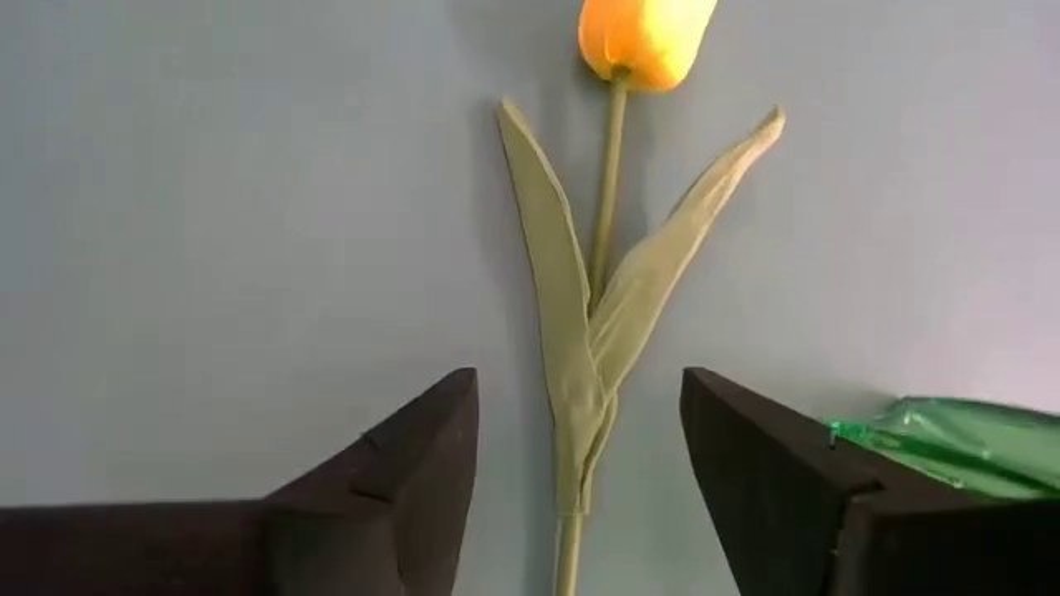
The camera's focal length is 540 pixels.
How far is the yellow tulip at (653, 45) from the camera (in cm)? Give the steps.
Real span ≈ 3.2 cm
Opposite edges: (580, 45), (698, 45)
Span in pixels = 698 - 580 = 118 px
Depth = focal length * real span / span in pixels = 540 * 3.2 / 118 = 14.6 cm
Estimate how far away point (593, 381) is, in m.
0.138
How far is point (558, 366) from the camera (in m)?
0.139
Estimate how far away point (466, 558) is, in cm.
12.8
